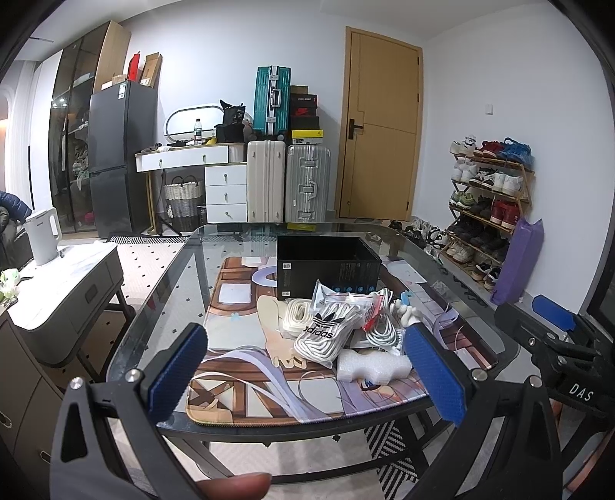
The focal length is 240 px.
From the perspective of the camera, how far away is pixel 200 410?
19.3cm

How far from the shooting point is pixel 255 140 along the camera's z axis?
5.565 feet

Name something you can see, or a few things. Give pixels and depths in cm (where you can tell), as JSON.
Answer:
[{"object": "glass table", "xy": [153, 307]}, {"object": "open black box", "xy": [327, 265], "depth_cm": 38.0}, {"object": "shoe rack", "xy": [488, 200], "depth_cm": 129.8}, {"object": "white kettle", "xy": [42, 234]}]

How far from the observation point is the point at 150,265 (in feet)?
4.386

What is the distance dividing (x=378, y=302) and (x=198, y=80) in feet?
8.235

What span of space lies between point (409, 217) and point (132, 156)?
298.5 cm

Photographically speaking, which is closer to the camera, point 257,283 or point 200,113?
point 257,283

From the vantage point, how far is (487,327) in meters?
0.328

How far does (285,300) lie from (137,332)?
0.256 metres

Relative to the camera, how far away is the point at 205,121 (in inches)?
70.88

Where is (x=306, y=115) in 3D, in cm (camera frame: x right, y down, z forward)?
(0.7, -115.0, 171.0)

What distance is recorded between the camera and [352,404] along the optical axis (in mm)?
220

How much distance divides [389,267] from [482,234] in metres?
1.414

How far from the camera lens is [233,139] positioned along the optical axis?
1656 millimetres

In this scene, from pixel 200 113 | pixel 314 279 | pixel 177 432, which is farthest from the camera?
pixel 200 113

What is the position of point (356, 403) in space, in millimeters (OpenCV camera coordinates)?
(56, 165, 221)

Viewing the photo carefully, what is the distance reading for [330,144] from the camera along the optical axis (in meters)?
2.158

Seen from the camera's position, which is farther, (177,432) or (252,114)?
(252,114)
